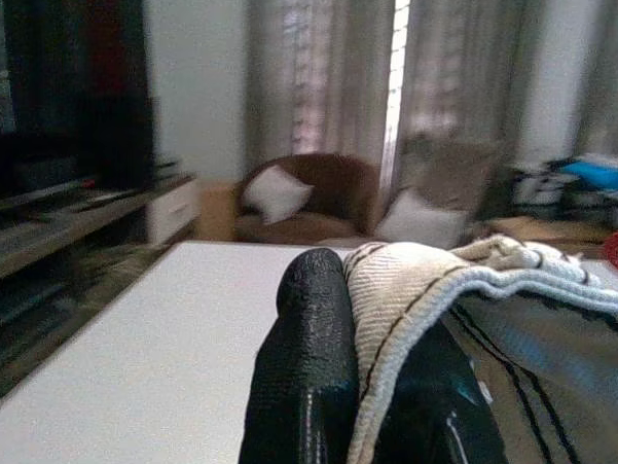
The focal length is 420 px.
Going by depth from the camera, is the surface at (25, 398) the nearer one relative to the surface at (363, 297)? Answer: No
Going by depth from the camera, is the surface at (363, 372) the nearer one relative to the surface at (8, 406)? Answer: Yes
What's the distance from my viewpoint to the surface at (492, 287)? A rough figure will do. Answer: 0.06 m
What distance is the surface at (325, 274) from the camera at? A rough figure will do. Answer: 0.07 m
How far apart, point to point, are the surface at (363, 297) and the surface at (325, 274)? A rough figure will do. Answer: 0.01 m
Now find how far the surface at (492, 287) is from the surface at (8, 406). A rough figure will do. Answer: 0.45 m
depth of the surface at (286, 286)
A rough figure will do. Answer: 0.08 m
